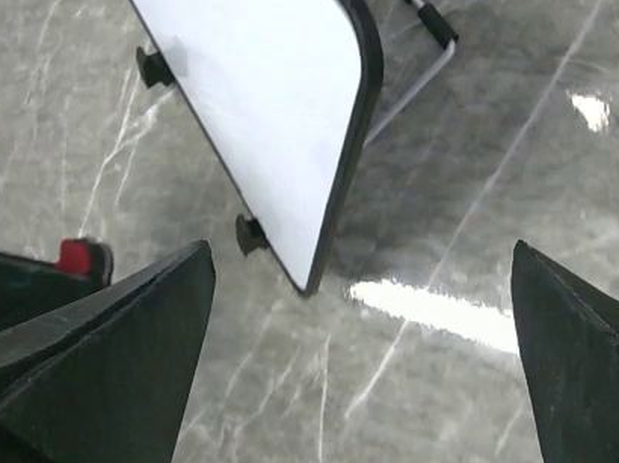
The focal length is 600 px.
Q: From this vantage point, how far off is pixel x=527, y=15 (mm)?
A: 282 millimeters
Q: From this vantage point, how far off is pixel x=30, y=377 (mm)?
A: 80 millimeters
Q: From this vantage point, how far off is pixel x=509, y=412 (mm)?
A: 301 millimeters
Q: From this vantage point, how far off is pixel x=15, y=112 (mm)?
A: 575 millimeters
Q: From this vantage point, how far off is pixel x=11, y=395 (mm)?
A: 76 millimeters
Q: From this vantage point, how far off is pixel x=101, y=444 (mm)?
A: 99 millimeters
